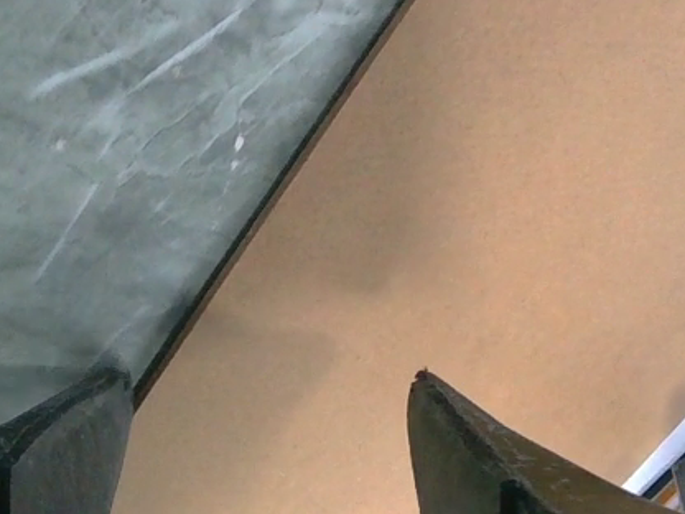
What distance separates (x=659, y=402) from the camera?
34.6 cm

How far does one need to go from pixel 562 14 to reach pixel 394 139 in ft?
0.15

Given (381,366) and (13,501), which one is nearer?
(13,501)

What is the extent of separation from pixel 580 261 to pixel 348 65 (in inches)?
4.69

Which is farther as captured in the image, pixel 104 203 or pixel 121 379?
pixel 121 379

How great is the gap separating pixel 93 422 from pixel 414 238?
84 mm

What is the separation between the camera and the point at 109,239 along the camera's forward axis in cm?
12.4

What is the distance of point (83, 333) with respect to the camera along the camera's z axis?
0.13 meters

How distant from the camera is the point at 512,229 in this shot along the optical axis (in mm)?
192

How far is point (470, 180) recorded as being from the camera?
0.17m

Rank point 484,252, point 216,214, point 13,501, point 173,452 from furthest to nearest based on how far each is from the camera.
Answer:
point 484,252, point 173,452, point 216,214, point 13,501

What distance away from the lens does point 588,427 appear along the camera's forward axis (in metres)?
0.31

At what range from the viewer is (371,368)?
0.19 metres

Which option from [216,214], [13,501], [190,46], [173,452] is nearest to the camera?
[13,501]

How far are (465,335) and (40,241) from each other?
0.424ft

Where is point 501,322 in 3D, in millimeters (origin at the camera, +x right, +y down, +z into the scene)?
(47, 20, 216)

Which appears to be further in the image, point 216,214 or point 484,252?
point 484,252

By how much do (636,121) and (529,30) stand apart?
5.8cm

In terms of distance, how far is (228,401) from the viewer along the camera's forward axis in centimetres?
16.4

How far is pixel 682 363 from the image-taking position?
0.33m

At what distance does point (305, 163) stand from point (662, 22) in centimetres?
10.0

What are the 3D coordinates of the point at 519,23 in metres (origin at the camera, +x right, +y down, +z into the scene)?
(0.036, -0.048, 0.152)

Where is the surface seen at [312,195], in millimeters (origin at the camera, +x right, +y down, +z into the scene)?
(-7, -12, 146)
